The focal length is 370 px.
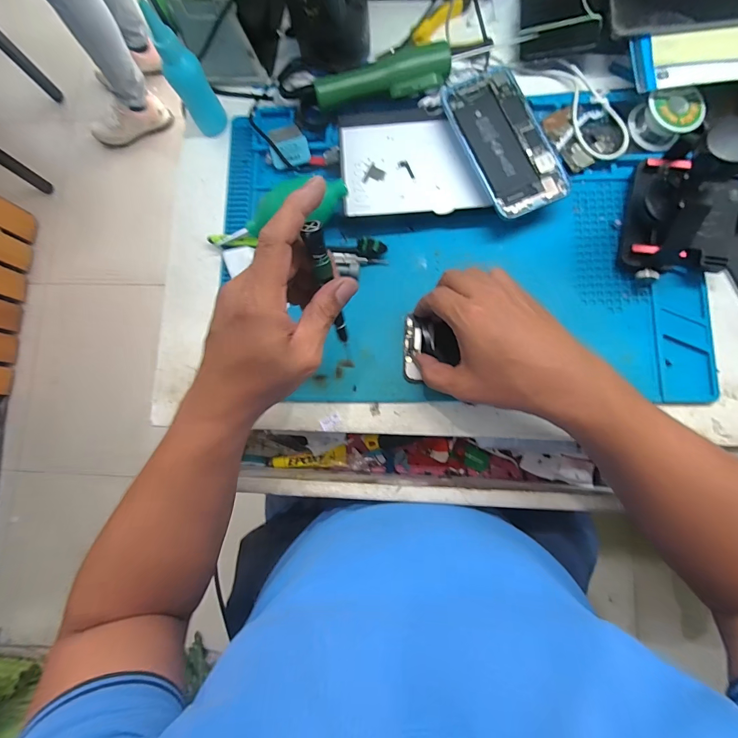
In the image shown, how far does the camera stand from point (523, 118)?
0.360m

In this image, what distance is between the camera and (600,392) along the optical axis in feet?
0.848

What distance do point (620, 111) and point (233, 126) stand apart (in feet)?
1.351

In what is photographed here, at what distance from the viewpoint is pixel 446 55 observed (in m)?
0.358

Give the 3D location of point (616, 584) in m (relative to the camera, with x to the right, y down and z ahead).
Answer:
(0.664, 0.576, 0.980)

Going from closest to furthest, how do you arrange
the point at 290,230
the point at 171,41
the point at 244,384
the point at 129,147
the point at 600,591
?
the point at 290,230, the point at 244,384, the point at 171,41, the point at 600,591, the point at 129,147

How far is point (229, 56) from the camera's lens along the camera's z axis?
1.265 ft

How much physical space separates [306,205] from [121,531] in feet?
0.927

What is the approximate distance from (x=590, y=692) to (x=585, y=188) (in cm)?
41.4

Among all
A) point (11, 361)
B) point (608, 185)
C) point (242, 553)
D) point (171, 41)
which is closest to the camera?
point (171, 41)

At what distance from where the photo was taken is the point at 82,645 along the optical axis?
27.8 cm

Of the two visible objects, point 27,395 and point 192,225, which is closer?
point 192,225

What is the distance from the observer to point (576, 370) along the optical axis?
0.262 m

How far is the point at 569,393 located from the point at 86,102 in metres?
1.883

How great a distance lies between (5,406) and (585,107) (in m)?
1.669

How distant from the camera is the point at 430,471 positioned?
449 mm

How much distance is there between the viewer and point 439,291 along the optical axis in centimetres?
31.1

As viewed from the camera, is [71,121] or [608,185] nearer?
[608,185]

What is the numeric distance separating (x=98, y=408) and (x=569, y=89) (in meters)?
1.673

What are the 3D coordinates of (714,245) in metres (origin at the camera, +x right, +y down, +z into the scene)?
(0.317, -0.113, 0.335)

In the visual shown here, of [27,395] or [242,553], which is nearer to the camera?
[242,553]

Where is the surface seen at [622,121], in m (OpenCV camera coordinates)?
(0.258, -0.252, 0.374)

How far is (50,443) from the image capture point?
1.283m
